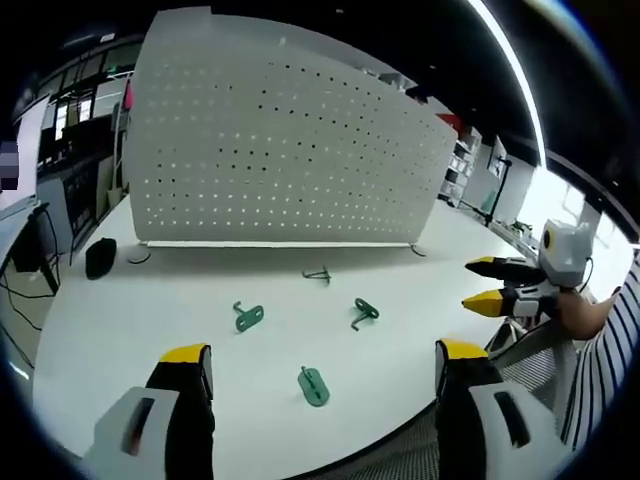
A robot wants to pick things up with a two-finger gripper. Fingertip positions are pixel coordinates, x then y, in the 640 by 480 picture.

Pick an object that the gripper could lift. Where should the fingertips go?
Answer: [[241, 308], [263, 334]]

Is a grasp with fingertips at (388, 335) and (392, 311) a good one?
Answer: No

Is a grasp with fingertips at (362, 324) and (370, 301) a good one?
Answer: Yes

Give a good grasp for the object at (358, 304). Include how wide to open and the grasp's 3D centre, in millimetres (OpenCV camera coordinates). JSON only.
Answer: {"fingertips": [[344, 295], [387, 327]], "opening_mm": 86, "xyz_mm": [68, 101, 316]}

